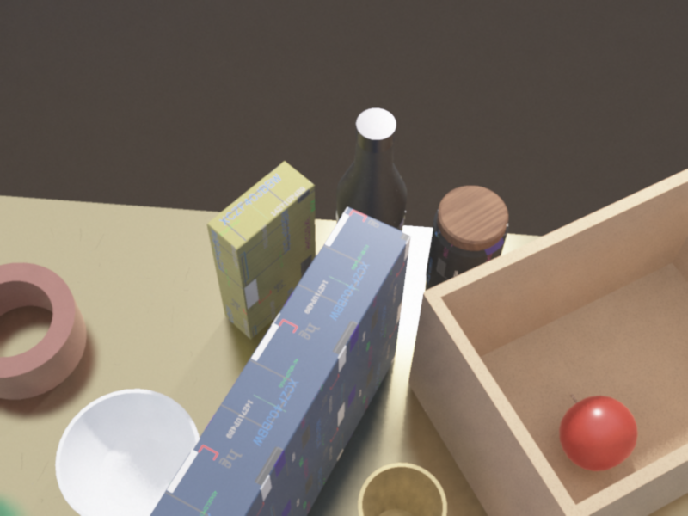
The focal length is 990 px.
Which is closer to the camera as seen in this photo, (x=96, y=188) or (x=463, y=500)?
(x=463, y=500)

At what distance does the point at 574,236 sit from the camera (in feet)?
2.570

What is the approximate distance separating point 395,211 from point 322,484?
240mm

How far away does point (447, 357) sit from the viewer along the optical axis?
76.2 centimetres

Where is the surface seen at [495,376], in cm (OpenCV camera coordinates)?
(13.8, 10.8, 89.9)

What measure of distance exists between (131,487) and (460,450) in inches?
11.09

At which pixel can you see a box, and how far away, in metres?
(264, 247), 0.816 metres

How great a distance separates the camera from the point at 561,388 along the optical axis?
2.933 ft

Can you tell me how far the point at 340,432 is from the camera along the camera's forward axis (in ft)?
2.668

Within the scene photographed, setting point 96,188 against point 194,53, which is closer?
point 194,53

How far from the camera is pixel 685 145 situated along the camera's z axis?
131.8 centimetres

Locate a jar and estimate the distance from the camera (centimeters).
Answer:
(465, 233), 84.3 centimeters

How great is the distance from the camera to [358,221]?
73.5 centimetres

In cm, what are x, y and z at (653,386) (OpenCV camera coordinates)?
(28.0, 11.7, 89.6)

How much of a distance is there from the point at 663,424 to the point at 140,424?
46.1 centimetres

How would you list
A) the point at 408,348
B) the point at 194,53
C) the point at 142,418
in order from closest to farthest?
the point at 142,418 → the point at 408,348 → the point at 194,53

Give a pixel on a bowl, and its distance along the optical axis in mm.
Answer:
(123,453), 857 mm

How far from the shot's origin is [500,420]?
0.709m

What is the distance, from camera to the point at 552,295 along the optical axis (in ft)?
2.855

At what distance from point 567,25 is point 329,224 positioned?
0.397 m
